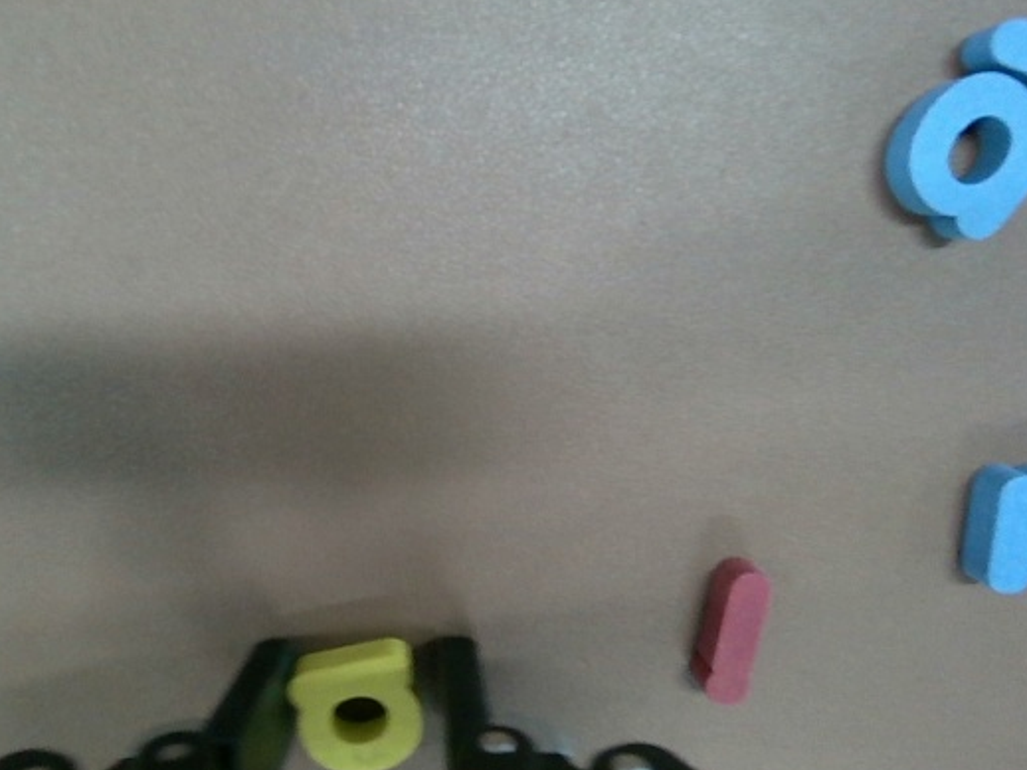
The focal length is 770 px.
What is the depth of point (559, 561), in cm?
15.1
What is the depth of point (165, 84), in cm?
13.1
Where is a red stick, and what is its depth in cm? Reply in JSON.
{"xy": [731, 626], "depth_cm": 15.0}
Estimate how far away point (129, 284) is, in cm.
13.7
